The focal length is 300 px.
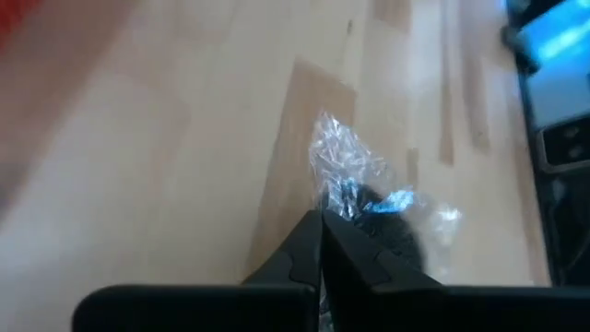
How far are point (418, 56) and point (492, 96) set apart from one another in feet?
0.299

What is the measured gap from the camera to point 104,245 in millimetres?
109

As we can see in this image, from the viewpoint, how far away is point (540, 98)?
0.299 meters

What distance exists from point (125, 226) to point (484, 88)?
29.4 cm

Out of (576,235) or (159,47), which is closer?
(159,47)

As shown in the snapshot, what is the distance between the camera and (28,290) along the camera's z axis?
0.317ft

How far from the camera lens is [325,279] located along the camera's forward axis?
91mm

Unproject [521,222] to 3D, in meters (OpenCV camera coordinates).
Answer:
(0.174, 0.042, 0.229)

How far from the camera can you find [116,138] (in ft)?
0.400

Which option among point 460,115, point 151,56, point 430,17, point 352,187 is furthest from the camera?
point 430,17

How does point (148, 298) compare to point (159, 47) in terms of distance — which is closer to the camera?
point (148, 298)

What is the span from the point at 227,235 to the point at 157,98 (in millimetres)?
69

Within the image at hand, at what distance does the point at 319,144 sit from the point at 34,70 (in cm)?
12.9

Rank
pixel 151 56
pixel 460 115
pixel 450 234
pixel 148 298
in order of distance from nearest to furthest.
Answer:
pixel 148 298, pixel 151 56, pixel 450 234, pixel 460 115

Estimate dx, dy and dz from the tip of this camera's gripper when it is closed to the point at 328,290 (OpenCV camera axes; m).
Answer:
(0.000, 0.018, -0.019)

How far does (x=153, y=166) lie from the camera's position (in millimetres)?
125

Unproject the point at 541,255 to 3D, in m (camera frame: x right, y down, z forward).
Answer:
(0.189, 0.067, 0.228)

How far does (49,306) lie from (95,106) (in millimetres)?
75

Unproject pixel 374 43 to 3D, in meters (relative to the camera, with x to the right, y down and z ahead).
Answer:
(0.057, -0.091, 0.216)

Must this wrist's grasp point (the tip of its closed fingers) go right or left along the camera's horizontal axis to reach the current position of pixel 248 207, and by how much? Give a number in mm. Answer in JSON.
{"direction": "left", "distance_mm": 32}

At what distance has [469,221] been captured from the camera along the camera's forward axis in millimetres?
202

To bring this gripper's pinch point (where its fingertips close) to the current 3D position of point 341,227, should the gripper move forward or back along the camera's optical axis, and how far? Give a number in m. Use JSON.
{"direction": "back", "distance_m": 0.021}

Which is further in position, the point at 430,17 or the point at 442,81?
the point at 430,17

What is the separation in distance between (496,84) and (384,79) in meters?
0.145

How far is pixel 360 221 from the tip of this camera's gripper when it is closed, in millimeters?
56

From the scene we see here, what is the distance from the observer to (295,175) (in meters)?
0.153

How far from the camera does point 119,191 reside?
11.7cm
